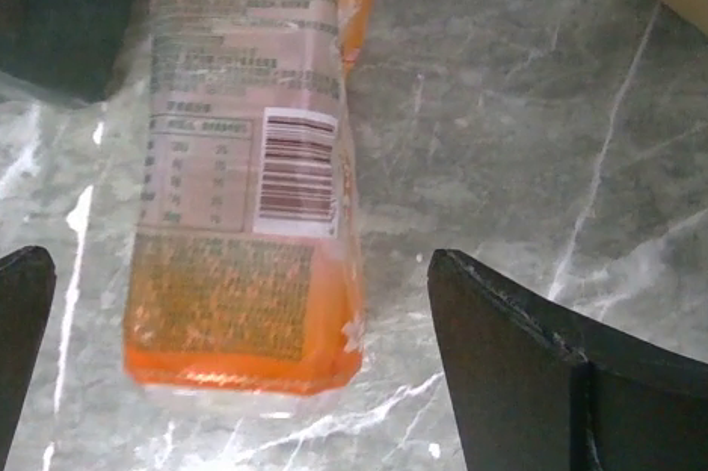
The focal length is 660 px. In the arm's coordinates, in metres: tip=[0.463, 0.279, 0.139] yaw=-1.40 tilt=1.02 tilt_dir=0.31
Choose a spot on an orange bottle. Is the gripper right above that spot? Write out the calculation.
Orange bottle: at (257, 145)
Spot straight below the gripper: (258, 264)
Offset right in the image ≈ 0.000 m
Offset up in the image ≈ 0.029 m
Image right, in the arm's axes = (cos(yaw), sin(yaw)) = (cos(-1.40), sin(-1.40)) = (0.170, -0.985)
Image up, in the arm's axes = (-sin(yaw), cos(yaw)) = (0.985, 0.170)
Move = offset right * image right + offset up * image up = 0.000 * (0.170, -0.985) + 0.029 * (0.985, 0.170) = (0.029, 0.005) m
Target = tip + move = (0.463, 0.279) + (0.029, 0.005) = (0.492, 0.284) m
Distance to move = sqrt(0.029^2 + 0.005^2) = 0.029 m
Lined up (within 0.02 m)? 0.029 >= 0.02, so no
